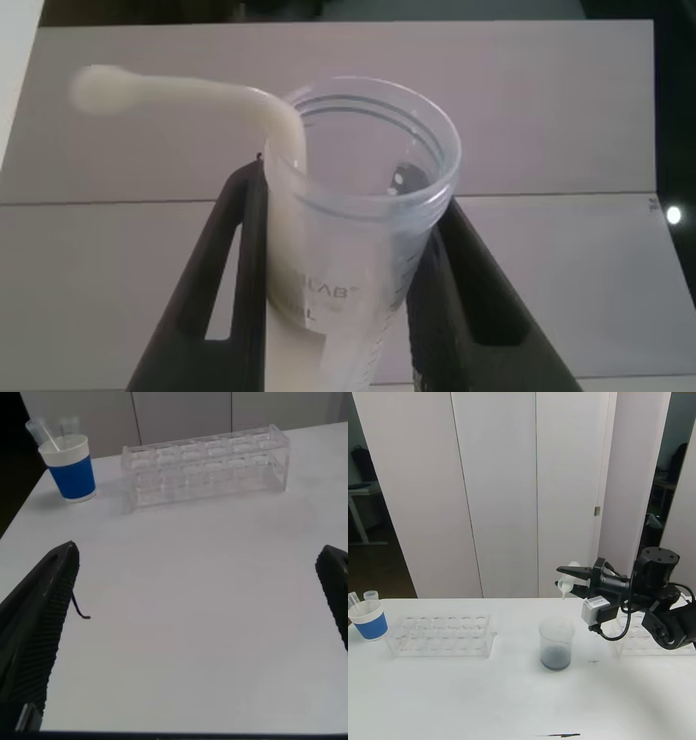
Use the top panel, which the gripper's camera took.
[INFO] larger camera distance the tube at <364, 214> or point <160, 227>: point <160, 227>
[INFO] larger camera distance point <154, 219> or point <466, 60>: point <466, 60>
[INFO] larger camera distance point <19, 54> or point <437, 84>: point <437, 84>
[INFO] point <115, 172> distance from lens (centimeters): 107.6
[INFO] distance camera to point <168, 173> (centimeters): 109.3
